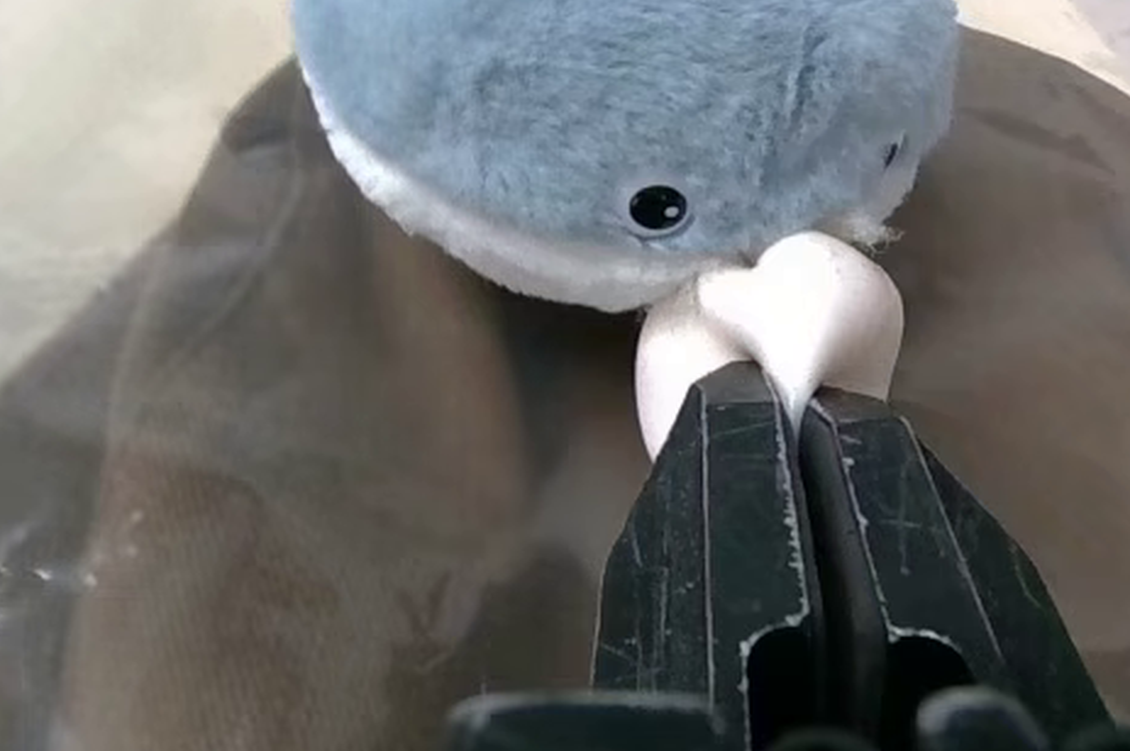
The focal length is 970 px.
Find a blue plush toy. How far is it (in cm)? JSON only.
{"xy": [608, 25], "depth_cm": 9.4}
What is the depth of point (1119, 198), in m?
0.166
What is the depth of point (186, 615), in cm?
10.1
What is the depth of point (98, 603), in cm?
10.1
